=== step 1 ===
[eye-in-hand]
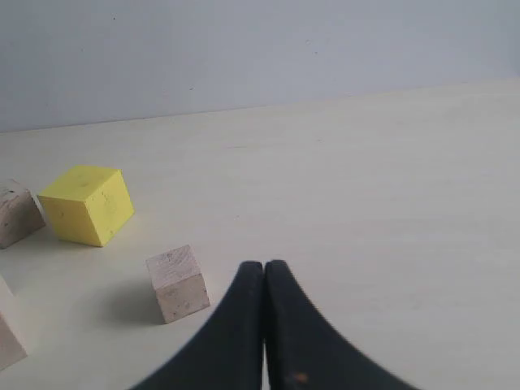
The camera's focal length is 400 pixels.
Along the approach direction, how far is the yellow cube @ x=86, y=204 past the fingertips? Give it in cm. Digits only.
26.1

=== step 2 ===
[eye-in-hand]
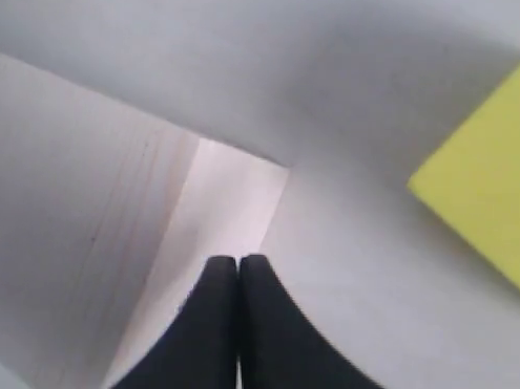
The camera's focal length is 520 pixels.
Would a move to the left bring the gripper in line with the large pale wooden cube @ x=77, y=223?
Yes

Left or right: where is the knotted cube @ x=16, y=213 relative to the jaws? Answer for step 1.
left

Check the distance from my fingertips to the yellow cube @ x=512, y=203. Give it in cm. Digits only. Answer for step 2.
6.4

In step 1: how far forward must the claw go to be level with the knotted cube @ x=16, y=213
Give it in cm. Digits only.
29.9

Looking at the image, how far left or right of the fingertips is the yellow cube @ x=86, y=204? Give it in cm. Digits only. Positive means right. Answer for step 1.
-16.6

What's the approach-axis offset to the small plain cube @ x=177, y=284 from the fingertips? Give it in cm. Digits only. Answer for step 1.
16.7

